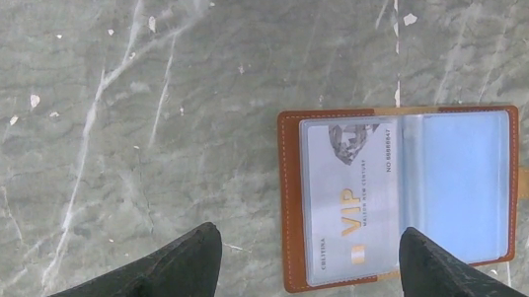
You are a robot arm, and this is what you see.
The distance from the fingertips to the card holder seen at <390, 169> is 0.113 m.
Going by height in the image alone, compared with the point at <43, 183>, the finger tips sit lower.
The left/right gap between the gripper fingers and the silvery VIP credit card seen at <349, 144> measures 0.018 m to the right.
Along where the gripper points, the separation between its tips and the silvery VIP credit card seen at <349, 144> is 0.088 m.
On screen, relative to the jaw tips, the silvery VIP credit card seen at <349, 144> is higher.
